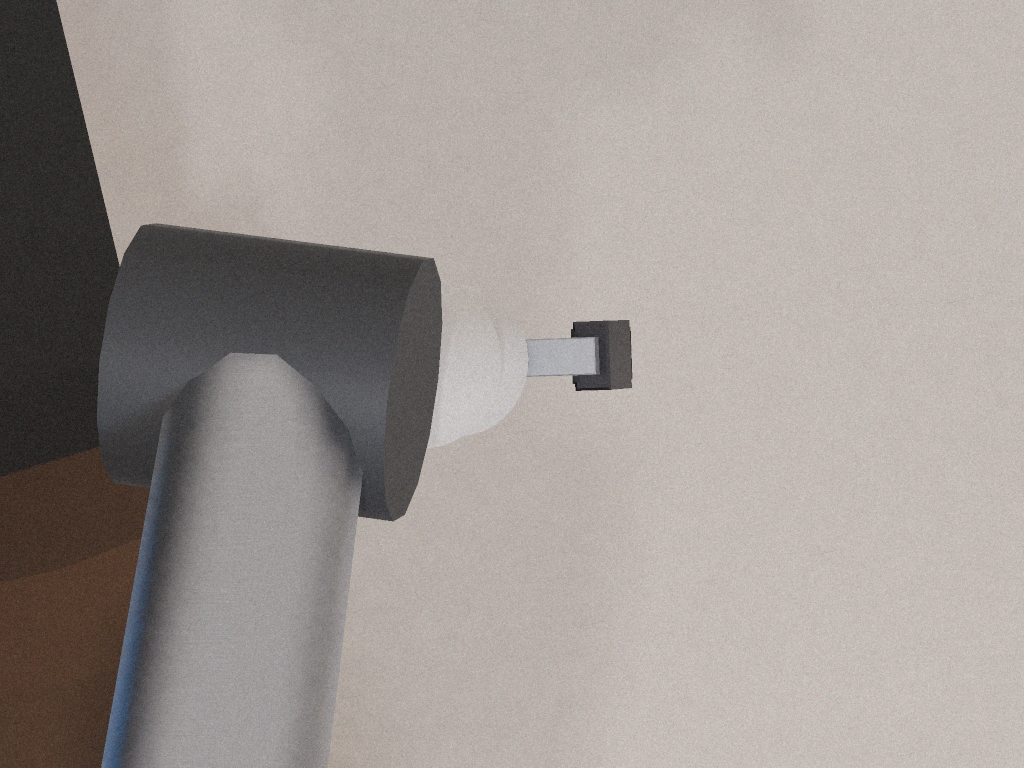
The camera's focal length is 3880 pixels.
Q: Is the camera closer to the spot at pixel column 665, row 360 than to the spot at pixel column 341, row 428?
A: no
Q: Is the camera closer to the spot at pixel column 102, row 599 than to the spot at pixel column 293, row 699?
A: no
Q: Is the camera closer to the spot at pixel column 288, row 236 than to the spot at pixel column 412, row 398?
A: no
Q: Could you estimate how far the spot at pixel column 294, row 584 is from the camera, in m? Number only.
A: 1.22
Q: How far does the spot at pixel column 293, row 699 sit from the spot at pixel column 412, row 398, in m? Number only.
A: 0.17
